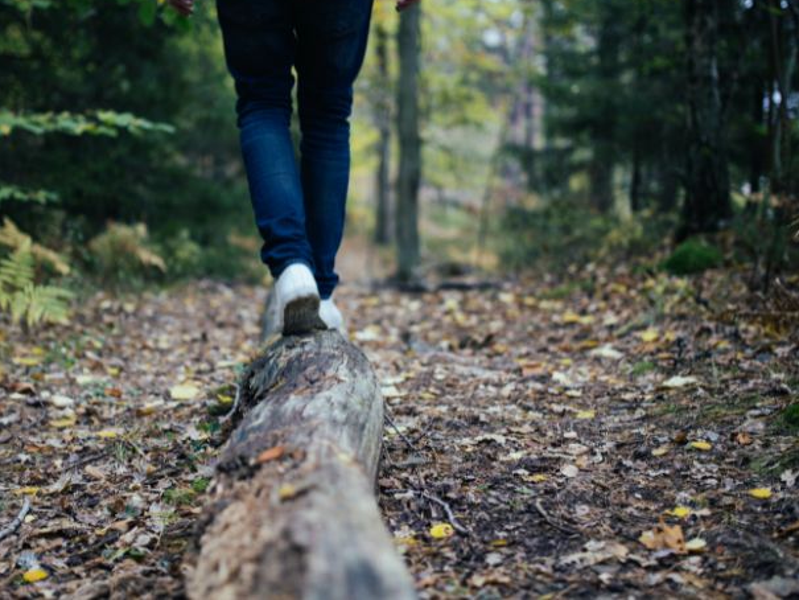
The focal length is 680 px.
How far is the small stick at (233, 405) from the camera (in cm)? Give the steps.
Edge pixels: (242, 381), (219, 423)
Real size ≈ 19.6 cm
Size in the image = sqrt((242 - 219)^2 + (423 - 381)^2) = 48 px
Distance = focal length * real size / size in the image = 680 * 19.6 / 48 = 277.7 cm
